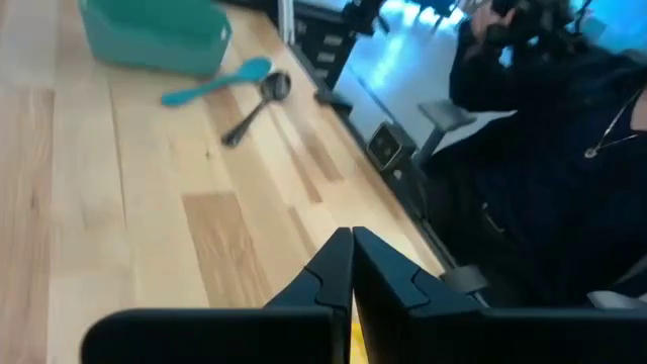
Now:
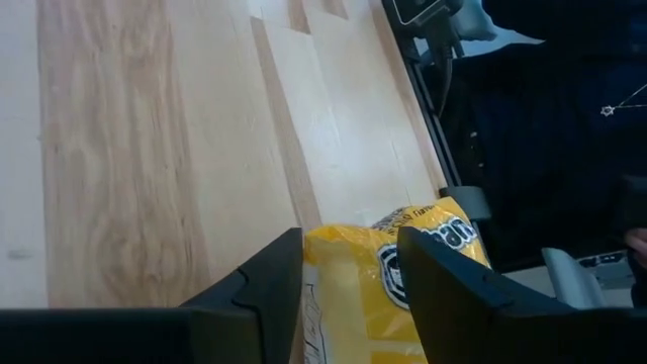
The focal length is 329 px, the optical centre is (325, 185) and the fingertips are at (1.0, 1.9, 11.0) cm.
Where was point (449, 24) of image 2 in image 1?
[411, 161]
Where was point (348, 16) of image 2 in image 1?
[343, 177]
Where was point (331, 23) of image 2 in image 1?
[334, 188]
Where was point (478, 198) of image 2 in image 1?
[474, 273]
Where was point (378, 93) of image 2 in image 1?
[376, 221]
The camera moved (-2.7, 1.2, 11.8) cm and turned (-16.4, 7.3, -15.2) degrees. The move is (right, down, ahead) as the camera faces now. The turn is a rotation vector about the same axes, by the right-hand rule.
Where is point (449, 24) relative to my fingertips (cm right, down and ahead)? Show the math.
Same point in image 1: (411, 161)
Lens distortion: small
With the camera's turn undone = (411, 161) rotated by (16.4, -7.3, 15.2) degrees = (387, 84)
Shift in x = 387 − 449 = -62 px
Pixels from centre = 387 − 325 = 62 px
Depth = (focal length × move right − pixels from centre × move ahead) ÷ shift = (329 × (-2.7) − 62 × 11.8) ÷ (-62) = (-888.3 − 731.6) ÷ (-62) = -1619.9 ÷ (-62) = 26.1 cm
Right of the camera = (x − centre x) × depth ÷ focal length = (449 − 325) × 26.1 ÷ 329 = 9.8 cm
Down from the camera = (y − centre y) × depth ÷ focal length = (24 − 185) × 26.1 ÷ 329 = -12.8 cm
From the fingertips = (right, down, depth) − fingertips = (9.8, -12.8, 26.1) − (1.0, 1.9, 11.0) = (8.8, -14.7, 15.1) cm
Between the fingers? no
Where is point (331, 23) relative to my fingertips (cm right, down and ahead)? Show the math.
Same point in image 1: (334, 188)
Lens distortion: small
With the camera's turn undone = (334, 188) rotated by (16.4, -7.3, 15.2) degrees = (303, 89)
Shift in y = 89 − 23 = 66 px
Pixels from centre = 89 − 185 = -96 px
Depth = (focal length × move down − pixels from centre × move ahead) ÷ shift = (329 × 1.2 − (-96) × 11.8) ÷ 66 = (394.8 − (-1132.8)) ÷ 66 = 1527.6 ÷ 66 = 23.1 cm
Right of the camera = (x − centre x) × depth ÷ focal length = (331 − 325) × 23.1 ÷ 329 = 0.4 cm
Down from the camera = (y − centre y) × depth ÷ focal length = (23 − 185) × 23.1 ÷ 329 = -11.4 cm
From the fingertips = (right, down, depth) − fingertips = (0.4, -11.4, 23.1) − (1.0, 1.9, 11.0) = (-0.6, -13.3, 12.1) cm
Between the fingers? no
